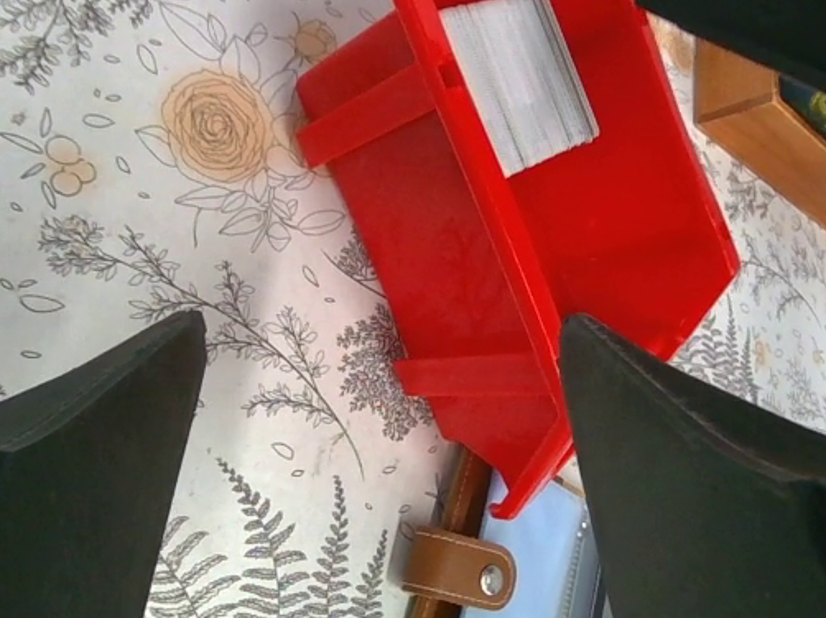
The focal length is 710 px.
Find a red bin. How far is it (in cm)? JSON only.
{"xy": [591, 237], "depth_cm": 30.6}
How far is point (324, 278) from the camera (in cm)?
25.1
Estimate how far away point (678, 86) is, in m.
0.430
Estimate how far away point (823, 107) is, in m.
0.402
